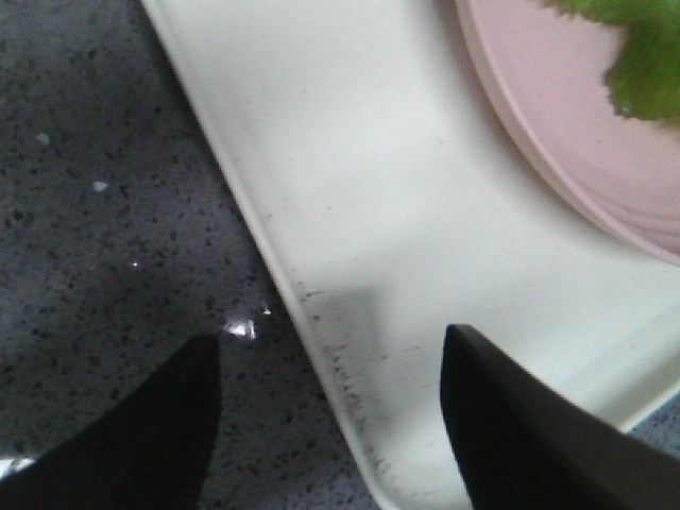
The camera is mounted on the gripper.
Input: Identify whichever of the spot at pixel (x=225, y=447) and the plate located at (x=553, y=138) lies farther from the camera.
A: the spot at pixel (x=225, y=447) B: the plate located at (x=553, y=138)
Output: B
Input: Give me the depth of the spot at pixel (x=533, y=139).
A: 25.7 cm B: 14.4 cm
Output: B
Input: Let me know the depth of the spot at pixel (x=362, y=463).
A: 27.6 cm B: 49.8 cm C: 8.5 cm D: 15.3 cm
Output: D
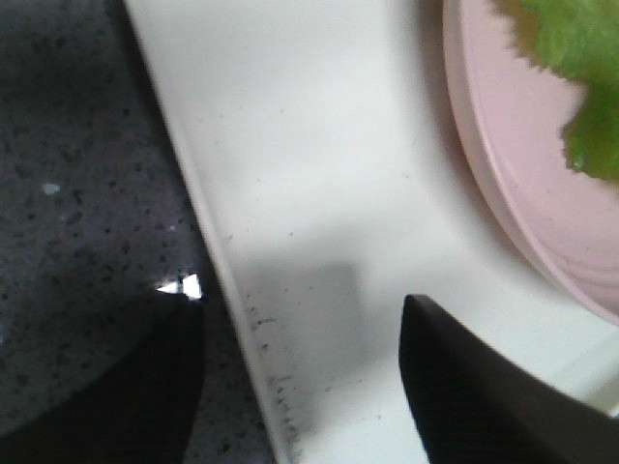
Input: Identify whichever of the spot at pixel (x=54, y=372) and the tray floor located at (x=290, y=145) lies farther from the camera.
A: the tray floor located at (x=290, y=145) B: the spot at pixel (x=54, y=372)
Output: A
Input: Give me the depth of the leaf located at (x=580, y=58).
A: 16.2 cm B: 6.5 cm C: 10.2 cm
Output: A
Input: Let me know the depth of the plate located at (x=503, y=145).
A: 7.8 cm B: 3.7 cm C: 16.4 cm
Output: C
